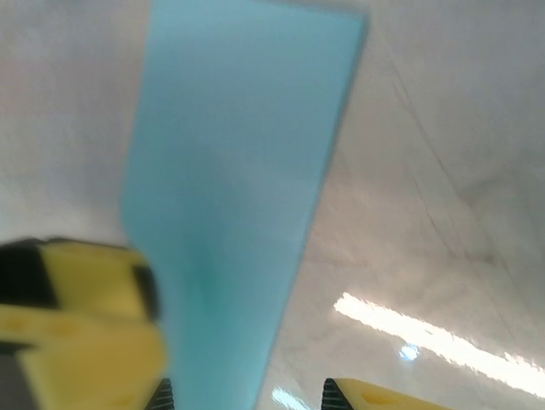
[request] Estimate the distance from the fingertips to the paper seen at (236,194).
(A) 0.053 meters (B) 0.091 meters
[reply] B
